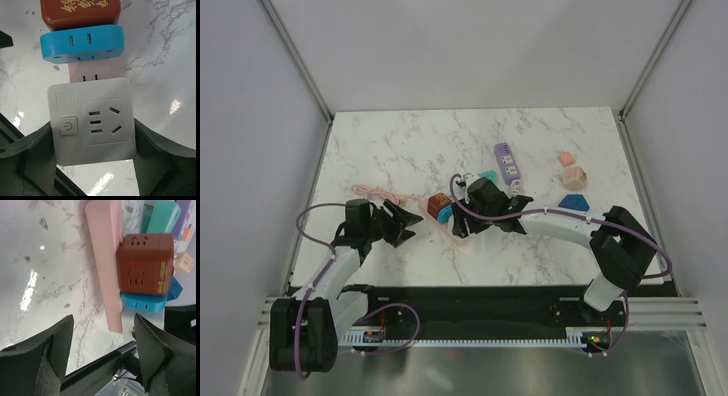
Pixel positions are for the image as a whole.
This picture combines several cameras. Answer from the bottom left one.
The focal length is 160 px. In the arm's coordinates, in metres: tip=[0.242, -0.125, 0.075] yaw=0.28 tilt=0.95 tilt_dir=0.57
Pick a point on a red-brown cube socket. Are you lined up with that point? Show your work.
Red-brown cube socket: pixel (145, 263)
Going straight down, the gripper lands at: (54, 293)
Offset right in the picture ≈ 0.058 m
Offset up in the picture ≈ 0.036 m
Picture right, in the arm's axes = (cos(yaw), sin(yaw)) = (cos(0.28), sin(0.28)) = (0.961, 0.276)
Picture up, in the arm's axes = (-sin(yaw), cos(yaw)) = (-0.276, 0.961)
Move = offset right × picture right + offset up × picture up = 0.058 × (0.961, 0.276) + 0.036 × (-0.276, 0.961) = (0.046, 0.051) m
Goal = tip + move = (0.242, -0.125) + (0.046, 0.051) = (0.288, -0.074) m
Length of the move = √(0.046² + 0.051²) = 0.069 m
Lined up (within 0.02 m)? 0.069 ≥ 0.02, so no
